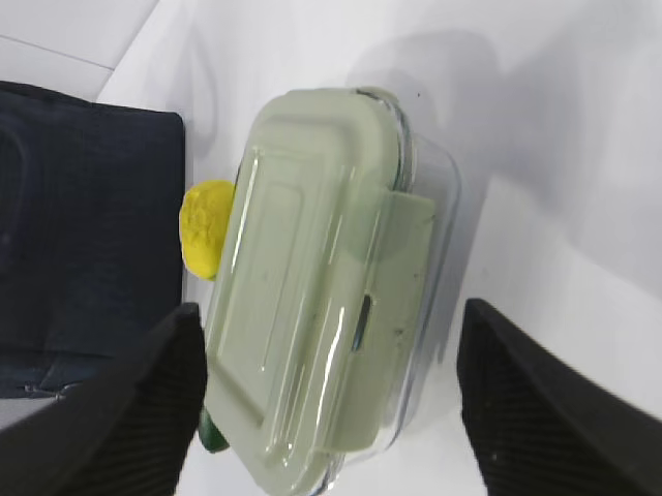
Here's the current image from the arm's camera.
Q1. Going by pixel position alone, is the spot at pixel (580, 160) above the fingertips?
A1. yes

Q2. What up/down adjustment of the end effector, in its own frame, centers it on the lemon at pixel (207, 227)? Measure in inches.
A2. 2.1 down

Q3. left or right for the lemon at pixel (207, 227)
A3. left

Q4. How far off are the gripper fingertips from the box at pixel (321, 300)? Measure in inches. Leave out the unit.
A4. 1.6

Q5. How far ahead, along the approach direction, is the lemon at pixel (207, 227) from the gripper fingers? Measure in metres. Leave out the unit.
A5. 0.182

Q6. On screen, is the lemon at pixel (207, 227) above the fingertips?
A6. yes

